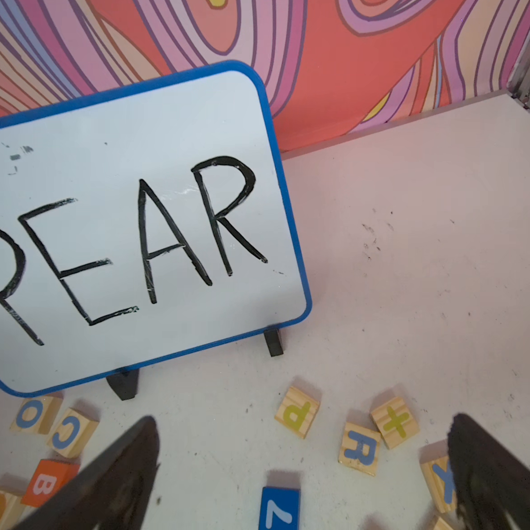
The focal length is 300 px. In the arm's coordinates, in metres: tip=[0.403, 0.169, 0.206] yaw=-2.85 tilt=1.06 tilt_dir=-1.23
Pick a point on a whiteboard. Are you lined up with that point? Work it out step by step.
Whiteboard: pixel (98, 185)
Where the gripper would land if lowered vertically: (330, 462)
Offset right in the picture ~ -0.154 m
Offset up in the picture ~ 0.150 m
Picture right, in the arm's axes = (cos(yaw), sin(yaw)) = (cos(-2.85), sin(-2.85)) = (-0.958, -0.287)
Picture up, in the arm's axes = (-sin(yaw), cos(yaw)) = (0.287, -0.958)
Move = offset right * picture right + offset up * picture up = -0.154 * (-0.958, -0.287) + 0.150 * (0.287, -0.958) = (0.191, -0.100) m
New position = tip + move = (0.403, 0.169) + (0.191, -0.100) = (0.594, 0.069) m
Distance to move = sqrt(0.191**2 + (-0.100)**2) = 0.216 m
Lined up (within 0.02 m)? 0.216 >= 0.02, so no
